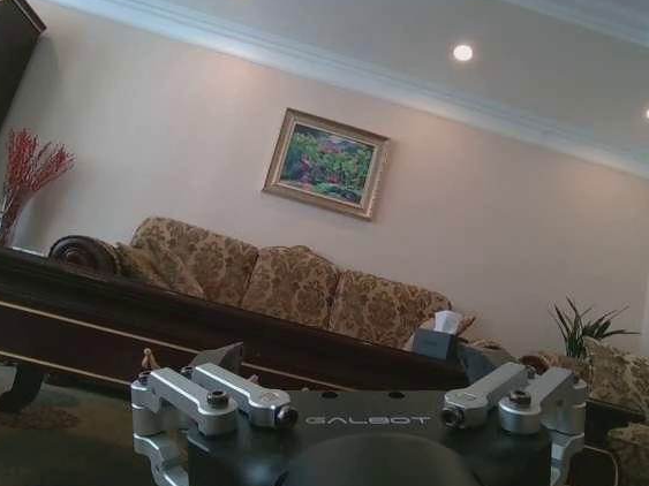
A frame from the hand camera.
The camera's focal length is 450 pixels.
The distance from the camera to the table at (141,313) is 0.88 m.
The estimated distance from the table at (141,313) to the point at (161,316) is 0.04 m.
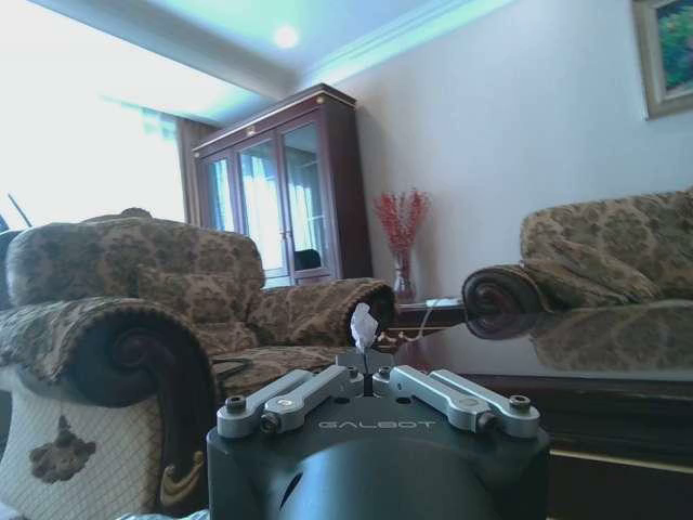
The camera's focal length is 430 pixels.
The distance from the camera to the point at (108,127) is 3.34 m.
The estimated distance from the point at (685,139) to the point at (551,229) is 0.76 m.
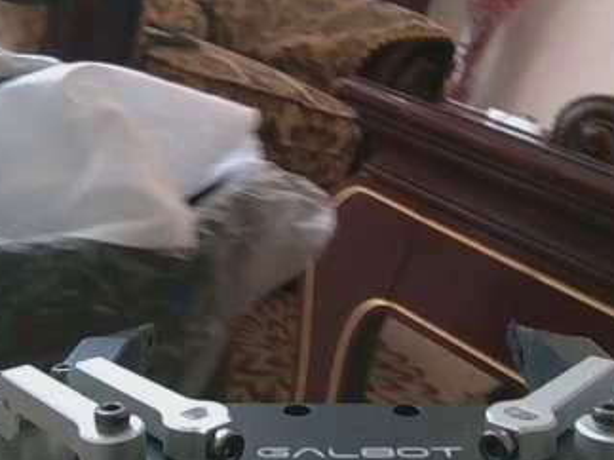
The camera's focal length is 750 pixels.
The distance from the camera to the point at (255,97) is 1.14 m.
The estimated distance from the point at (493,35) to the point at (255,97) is 1.88 m.
